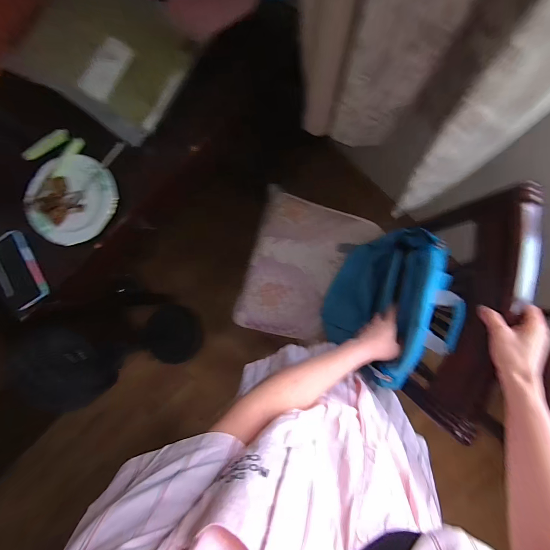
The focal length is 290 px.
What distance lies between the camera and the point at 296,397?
380 mm

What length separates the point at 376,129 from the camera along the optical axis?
2.187 ft

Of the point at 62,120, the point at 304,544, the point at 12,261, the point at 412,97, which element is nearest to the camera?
the point at 304,544

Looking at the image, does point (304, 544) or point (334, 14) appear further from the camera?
point (334, 14)

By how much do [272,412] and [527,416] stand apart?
0.324 meters

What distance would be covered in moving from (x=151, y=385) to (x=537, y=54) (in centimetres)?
179.7

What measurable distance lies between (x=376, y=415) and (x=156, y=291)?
1.371 meters

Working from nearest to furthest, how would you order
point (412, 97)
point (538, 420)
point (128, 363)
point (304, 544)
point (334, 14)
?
point (304, 544)
point (538, 420)
point (334, 14)
point (412, 97)
point (128, 363)

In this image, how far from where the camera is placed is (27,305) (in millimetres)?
631

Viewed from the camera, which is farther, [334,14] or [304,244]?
[304,244]

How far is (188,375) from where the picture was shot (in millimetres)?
1694

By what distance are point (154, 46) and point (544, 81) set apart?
75.0cm

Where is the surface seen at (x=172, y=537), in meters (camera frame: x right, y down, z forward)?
(-0.068, 0.174, 0.195)

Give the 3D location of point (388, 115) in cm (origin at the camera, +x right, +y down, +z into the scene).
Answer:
(23.9, -33.6, 62.3)

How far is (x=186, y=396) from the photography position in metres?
1.683

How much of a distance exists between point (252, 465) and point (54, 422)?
5.032ft

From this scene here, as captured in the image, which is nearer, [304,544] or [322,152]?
[304,544]

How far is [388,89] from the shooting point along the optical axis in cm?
55.8

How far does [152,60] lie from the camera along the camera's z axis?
68.7cm

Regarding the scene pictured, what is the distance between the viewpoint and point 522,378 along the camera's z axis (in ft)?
1.273

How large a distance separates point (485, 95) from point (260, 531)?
50.5 centimetres

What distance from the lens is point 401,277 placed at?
0.605 meters

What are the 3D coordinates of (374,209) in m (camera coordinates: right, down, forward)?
(0.399, -0.260, 1.180)
